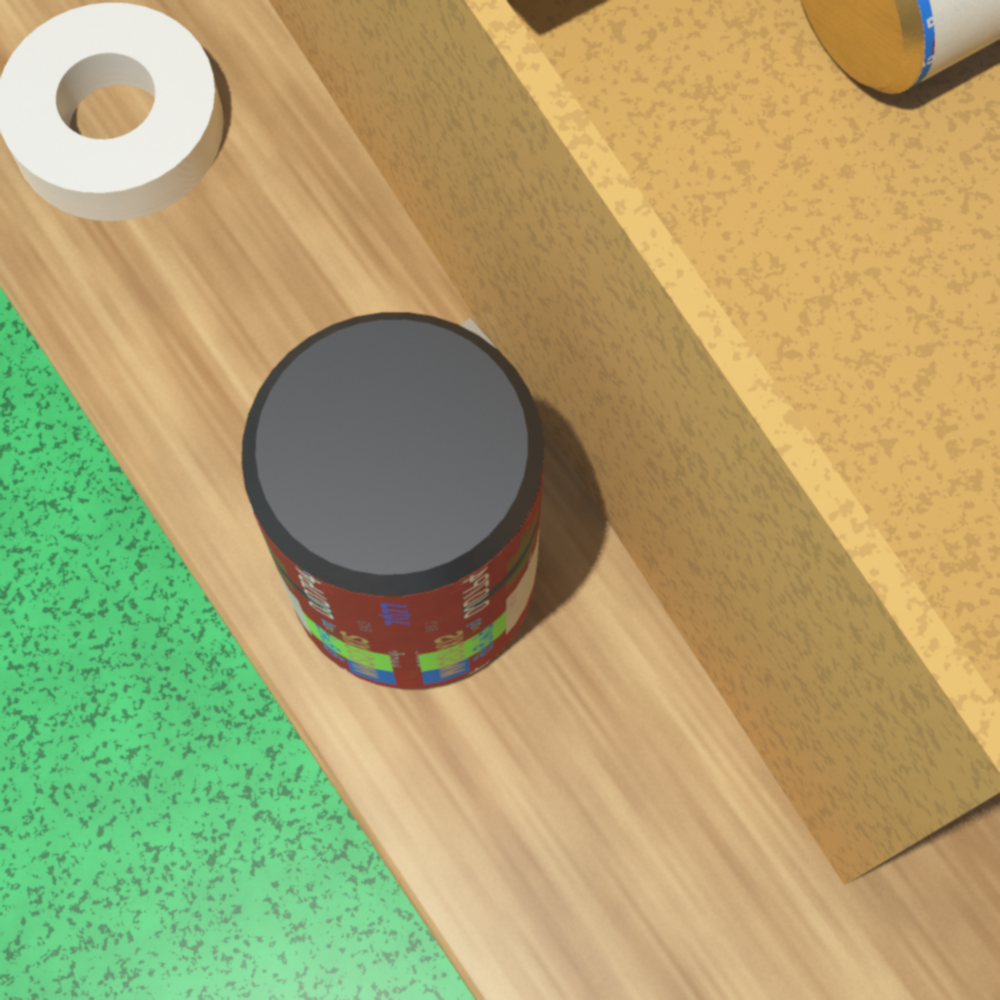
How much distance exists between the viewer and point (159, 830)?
1259 mm

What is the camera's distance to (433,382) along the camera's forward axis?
427 millimetres

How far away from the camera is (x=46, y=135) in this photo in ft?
1.814

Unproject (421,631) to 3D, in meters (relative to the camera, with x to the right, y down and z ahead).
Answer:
(-0.020, 0.034, 0.448)

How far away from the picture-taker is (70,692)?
129.2 centimetres

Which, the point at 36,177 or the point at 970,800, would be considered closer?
the point at 970,800

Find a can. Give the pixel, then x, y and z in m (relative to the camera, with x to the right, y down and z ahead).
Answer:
(399,495), at (-0.024, -0.001, 0.418)

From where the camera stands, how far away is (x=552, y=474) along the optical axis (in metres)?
0.536

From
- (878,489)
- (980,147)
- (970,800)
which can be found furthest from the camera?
(980,147)

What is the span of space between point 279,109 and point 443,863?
0.253m

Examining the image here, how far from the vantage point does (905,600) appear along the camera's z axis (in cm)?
34.7

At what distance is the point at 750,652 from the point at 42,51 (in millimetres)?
301

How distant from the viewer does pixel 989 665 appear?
514 mm

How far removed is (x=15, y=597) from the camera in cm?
131.5

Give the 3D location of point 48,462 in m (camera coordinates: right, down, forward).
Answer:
(-0.350, -0.029, 1.350)

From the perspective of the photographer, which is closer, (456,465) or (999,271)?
(456,465)

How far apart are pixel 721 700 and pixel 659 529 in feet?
0.214

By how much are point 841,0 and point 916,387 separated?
0.125 meters
